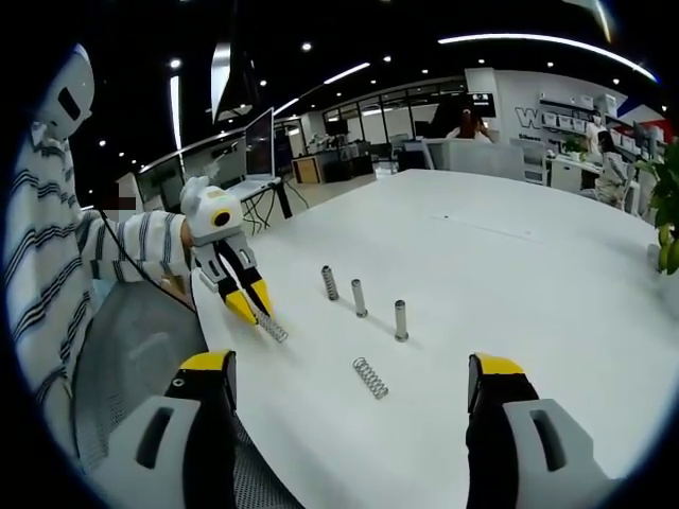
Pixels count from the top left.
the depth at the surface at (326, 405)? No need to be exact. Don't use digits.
Twenty centimetres.
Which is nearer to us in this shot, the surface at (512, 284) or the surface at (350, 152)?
The surface at (512, 284).
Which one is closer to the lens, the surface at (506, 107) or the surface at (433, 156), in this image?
The surface at (433, 156).
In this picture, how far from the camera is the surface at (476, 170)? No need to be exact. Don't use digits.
One hundred three centimetres.
